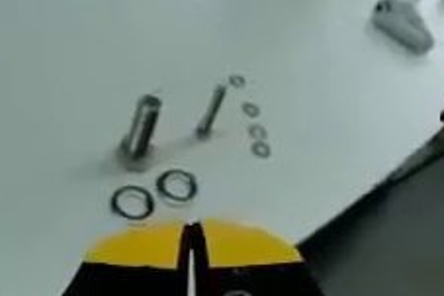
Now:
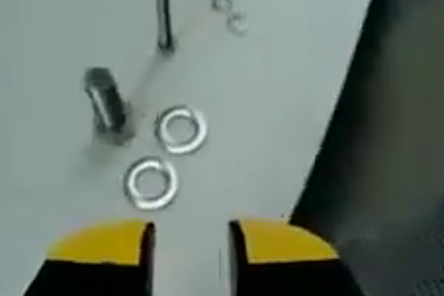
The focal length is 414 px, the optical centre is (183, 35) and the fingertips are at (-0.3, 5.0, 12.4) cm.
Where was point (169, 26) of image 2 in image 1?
[212, 119]
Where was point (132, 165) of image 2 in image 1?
[127, 187]
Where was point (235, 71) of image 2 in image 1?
[243, 178]
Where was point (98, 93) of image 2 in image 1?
[146, 110]
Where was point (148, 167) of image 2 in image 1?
[138, 195]
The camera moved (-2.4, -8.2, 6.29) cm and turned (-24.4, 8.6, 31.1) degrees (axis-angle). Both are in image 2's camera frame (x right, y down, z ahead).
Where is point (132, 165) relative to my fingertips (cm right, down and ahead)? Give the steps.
Same point in image 1: (127, 187)
Lens distortion: small
Without the rotation = (127, 187) rotated by (24.4, -8.6, -31.1) degrees = (108, 36)
Parallax in y = 36 − 165 = -129 px
Pixels from centre = 36 − 35 = 1 px
Depth = (focal length × move down − pixels from centre × move ahead) ÷ parallax = (414 × (-8.2) − 1 × 6.29) ÷ (-129) = (-3394.8 − 6.29) ÷ (-129) = -3401.09 ÷ (-129) = 26.4 cm
Right of the camera ≈ -3.4 cm
Down from the camera ≈ 8.6 cm
Offset = (right, down, depth) − fingertips = (-3.4, 8.6, 26.4) − (-0.3, 5.0, 12.4) = (-3.1, 3.6, 14.0) cm
Between the fingers? no
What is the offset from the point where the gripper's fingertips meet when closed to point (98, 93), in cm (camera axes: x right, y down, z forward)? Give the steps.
Same point in image 1: (146, 110)
Lens distortion: small
Without the rotation = (146, 110) rotated by (24.4, -8.6, -31.1) degrees = (81, -35)
Parallax in y = -35 − 93 = -128 px
Pixels from centre = -35 − 35 = -70 px
Depth = (focal length × move down − pixels from centre × move ahead) ÷ parallax = (414 × (-8.2) − (-70) × 6.29) ÷ (-128) = (-3394.8 − (-440.3)) ÷ (-128) = -2954.5 ÷ (-128) = 23.1 cm
Right of the camera = (x − centre x) × depth ÷ focal length = (98 − 183) × 23.1 ÷ 414 = -4.7 cm
Down from the camera = (y − centre y) × depth ÷ focal length = (93 − 35) × 23.1 ÷ 414 = 3.2 cm
Offset = (right, down, depth) − fingertips = (-4.7, 3.2, 23.1) − (-0.3, 5.0, 12.4) = (-4.4, -1.8, 10.7) cm
Between the fingers? no
